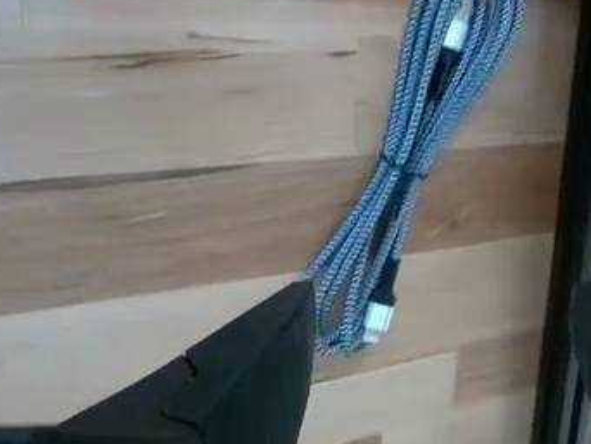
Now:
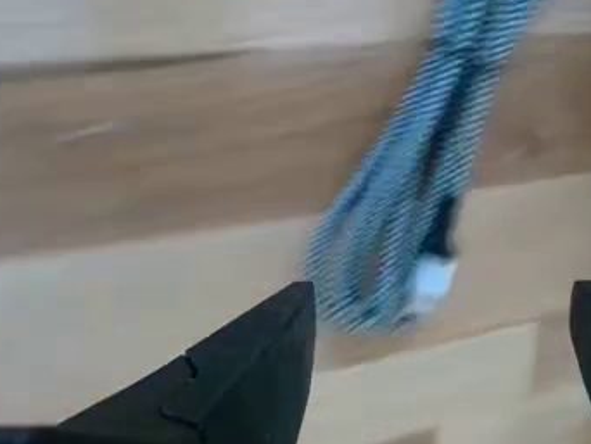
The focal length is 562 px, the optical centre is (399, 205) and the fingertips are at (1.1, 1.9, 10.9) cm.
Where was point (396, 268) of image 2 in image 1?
[356, 308]
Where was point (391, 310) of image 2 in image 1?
[350, 340]
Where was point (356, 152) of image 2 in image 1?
[328, 229]
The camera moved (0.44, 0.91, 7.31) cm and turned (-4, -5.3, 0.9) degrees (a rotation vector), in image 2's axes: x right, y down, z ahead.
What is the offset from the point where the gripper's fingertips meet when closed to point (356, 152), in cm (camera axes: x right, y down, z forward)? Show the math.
Match in image 1: (328, 229)
Lens distortion: small
Corrected for the turn = (328, 229) rotated by (4, 5.3, -0.9) degrees = (380, 190)
Parallax in y = 190 - 152 = 38 px
Pixels from centre = 190 - 205 = -15 px
Depth = (focal length * move down - pixels from centre * move ahead) / parallax = (562 * 0.91 - (-15) * 7.31) / 38 = (511.42 - (-109.65)) / 38 = 621.07 / 38 = 16.3 cm
Right of the camera = (x - centre x) * depth / focal length = (356 - 399) * 16.3 / 562 = -1.2 cm
Down from the camera = (y - centre y) * depth / focal length = (152 - 205) * 16.3 / 562 = -1.5 cm
From the fingertips = (right, down, depth) - fingertips = (-1.2, -1.5, 16.3) - (1.1, 1.9, 10.9) = (-2.3, -3.4, 5.4) cm
Between the fingers? no
